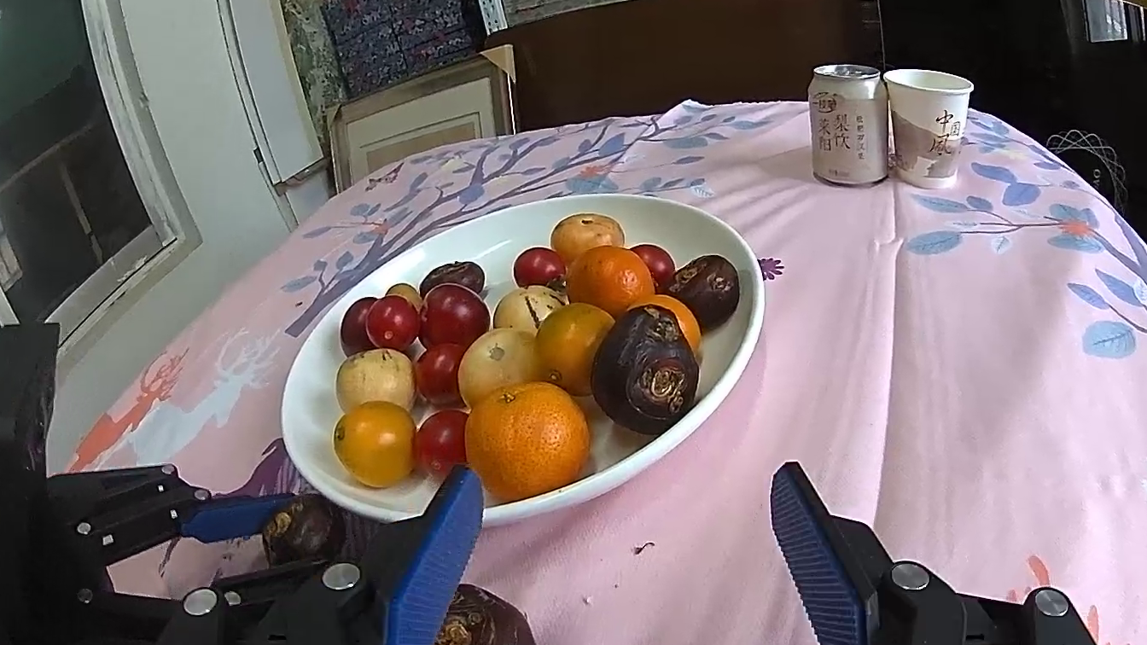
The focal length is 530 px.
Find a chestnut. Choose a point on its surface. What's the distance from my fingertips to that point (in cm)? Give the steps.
Where the fingertips would meet: pixel (633, 482), depth ~ 12.9 cm
Chestnut: pixel (647, 369), depth ~ 18.6 cm
Ahead = object depth - fingertip depth = 18.6 - 12.9 = 5.7 cm
Right of the fingertips ~ 0.5 cm
Down from the fingertips ~ -2.5 cm
Distance = sqrt(ahead**2 + right**2 + down**2) = sqrt(5.7**2 + 0.5**2 + (-2.5)**2) = 6.2 cm
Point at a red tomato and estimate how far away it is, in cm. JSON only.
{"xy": [443, 432], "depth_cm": 19.8}
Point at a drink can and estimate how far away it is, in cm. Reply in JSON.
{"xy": [850, 127], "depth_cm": 34.7}
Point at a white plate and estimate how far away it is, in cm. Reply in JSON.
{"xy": [684, 231], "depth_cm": 30.2}
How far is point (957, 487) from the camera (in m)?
0.16
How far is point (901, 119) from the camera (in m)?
0.33
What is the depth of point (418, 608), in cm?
7.6
